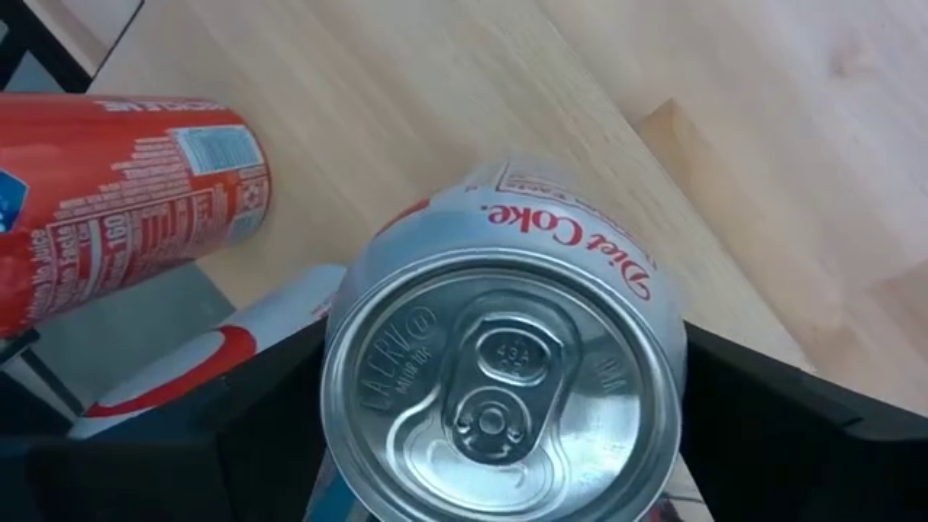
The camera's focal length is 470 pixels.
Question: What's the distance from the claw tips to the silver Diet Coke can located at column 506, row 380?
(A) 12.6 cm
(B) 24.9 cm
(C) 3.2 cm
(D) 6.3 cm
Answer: (C) 3.2 cm

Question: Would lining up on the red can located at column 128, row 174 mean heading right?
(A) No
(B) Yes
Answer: (A) No

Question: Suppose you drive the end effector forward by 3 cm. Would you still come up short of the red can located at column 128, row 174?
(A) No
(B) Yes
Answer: (B) Yes

